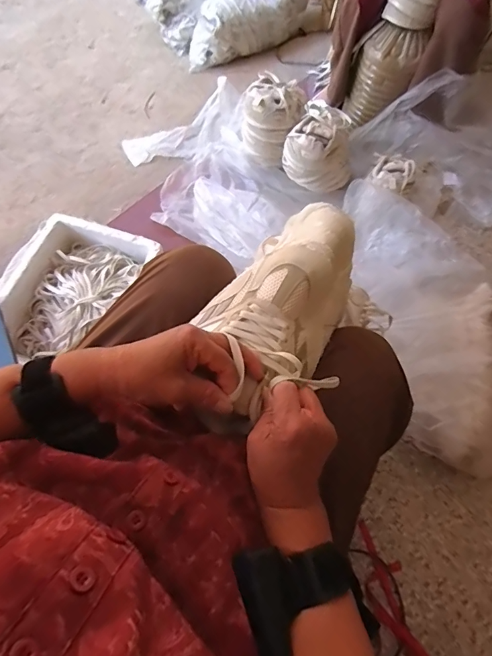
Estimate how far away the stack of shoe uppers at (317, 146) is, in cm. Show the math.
Edge pixels: (317, 100), (317, 193)
Real span ≈ 23.6 cm
Span in pixels = 193 - 100 = 93 px
Focal length ≈ 410 px
Distance from the camera = focal length * real span / span in pixels = 410 * 23.6 / 93 = 104.0 cm
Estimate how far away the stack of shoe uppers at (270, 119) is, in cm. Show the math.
Edge pixels: (295, 80), (257, 164)
Real span ≈ 24.2 cm
Span in pixels = sqrt((295 - 257)^2 + (164 - 80)^2) = 92 px
Distance from the camera = focal length * real span / span in pixels = 410 * 24.2 / 92 = 107.8 cm
